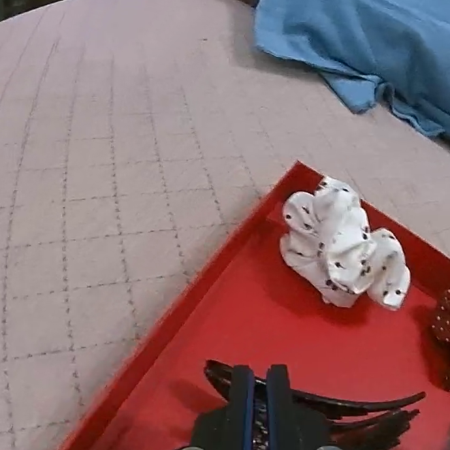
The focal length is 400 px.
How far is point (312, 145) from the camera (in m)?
0.361
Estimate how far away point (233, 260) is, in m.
0.235
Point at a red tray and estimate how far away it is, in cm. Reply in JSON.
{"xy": [247, 307], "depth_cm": 21.9}
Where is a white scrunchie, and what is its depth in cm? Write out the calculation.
Position in the image: (330, 245)
Edge pixels: (292, 195), (393, 309)
Span in the image = √((393 - 292)² + (309 - 195)²) = 152 px
Actual span ≈ 8.8 cm
Distance = focal length × actual span / span in the image = 400 × 8.8 / 152 = 23.2 cm
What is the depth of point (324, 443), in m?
0.087
